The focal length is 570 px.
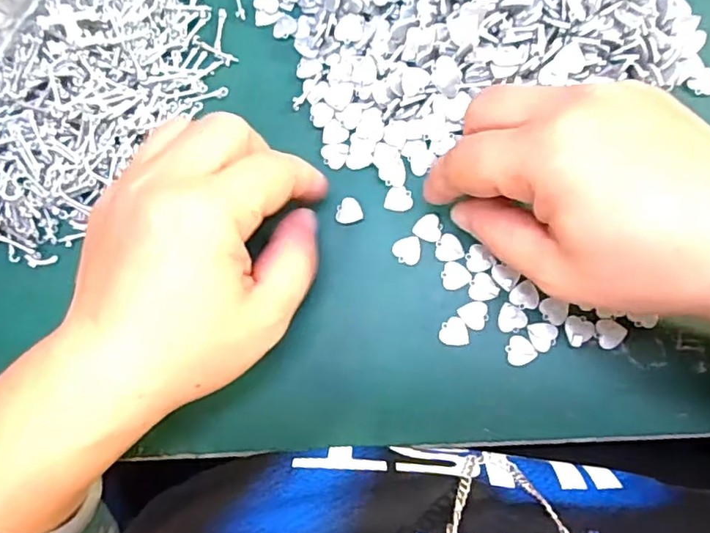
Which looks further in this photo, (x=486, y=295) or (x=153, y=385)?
(x=486, y=295)

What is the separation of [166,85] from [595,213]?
0.650ft

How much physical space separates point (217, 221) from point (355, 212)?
83mm

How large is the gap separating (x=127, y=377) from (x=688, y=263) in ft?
0.578

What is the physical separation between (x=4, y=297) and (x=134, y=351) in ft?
0.391

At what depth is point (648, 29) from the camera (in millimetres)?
244

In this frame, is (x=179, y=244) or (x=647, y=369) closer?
(x=179, y=244)

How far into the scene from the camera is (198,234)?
7.24 inches

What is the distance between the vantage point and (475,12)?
0.238 m

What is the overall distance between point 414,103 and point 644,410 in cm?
16.3

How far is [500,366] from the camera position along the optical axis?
0.243 m

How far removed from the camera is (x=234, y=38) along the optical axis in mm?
270

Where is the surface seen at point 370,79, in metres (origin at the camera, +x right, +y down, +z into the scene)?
(0.007, -0.084, 0.253)

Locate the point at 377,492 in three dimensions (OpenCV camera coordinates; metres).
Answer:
(0.007, 0.073, 0.184)

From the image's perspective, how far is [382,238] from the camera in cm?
25.3

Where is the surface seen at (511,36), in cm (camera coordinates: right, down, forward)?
(6.6, -9.7, 23.6)

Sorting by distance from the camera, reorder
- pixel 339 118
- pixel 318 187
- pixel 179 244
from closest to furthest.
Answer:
pixel 179 244 < pixel 318 187 < pixel 339 118

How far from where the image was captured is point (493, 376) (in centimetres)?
24.3

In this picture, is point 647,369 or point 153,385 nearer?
point 153,385

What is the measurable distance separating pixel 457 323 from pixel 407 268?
0.105 feet

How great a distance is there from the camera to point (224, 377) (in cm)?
20.1

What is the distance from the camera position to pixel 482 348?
0.244 metres

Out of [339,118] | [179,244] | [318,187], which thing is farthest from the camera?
[339,118]
